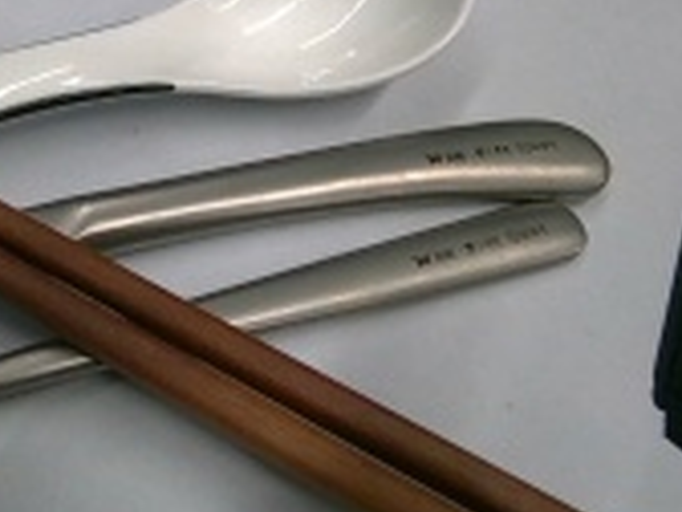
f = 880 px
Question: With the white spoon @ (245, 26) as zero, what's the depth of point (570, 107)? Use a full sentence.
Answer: Point (570, 107) sits deeper in the scene than the white spoon @ (245, 26), by 1.1 in.

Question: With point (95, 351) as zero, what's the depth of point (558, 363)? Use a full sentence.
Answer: Point (558, 363) sits deeper in the scene than point (95, 351), by 1.5 in.

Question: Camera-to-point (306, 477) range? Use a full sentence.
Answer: Point (306, 477) appears at a camera distance of 5.1 in.

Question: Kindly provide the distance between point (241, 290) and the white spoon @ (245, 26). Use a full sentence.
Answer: Measured point to point, point (241, 290) and the white spoon @ (245, 26) are 2.2 in apart.

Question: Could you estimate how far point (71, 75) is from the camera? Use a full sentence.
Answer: Point (71, 75) has a depth from the camera of 5.9 in.

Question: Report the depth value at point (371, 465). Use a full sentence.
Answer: Point (371, 465) has a depth from the camera of 5.1 in.

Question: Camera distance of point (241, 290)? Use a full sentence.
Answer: Seen from the camera, point (241, 290) lies at a depth of 5.8 in.

